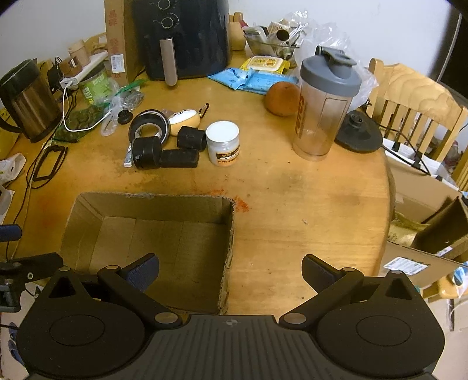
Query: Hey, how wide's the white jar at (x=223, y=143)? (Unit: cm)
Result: 5.2 cm.
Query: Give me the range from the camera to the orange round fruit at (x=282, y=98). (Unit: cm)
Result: 40.5 cm.
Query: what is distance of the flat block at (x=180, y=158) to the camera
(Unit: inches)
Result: 14.7 in.
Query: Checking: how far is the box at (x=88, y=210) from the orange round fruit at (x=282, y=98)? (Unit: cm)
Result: 41.4 cm.
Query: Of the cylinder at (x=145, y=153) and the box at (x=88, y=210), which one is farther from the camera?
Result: The cylinder.
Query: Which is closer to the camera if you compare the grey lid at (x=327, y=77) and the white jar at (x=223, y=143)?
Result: The grey lid.
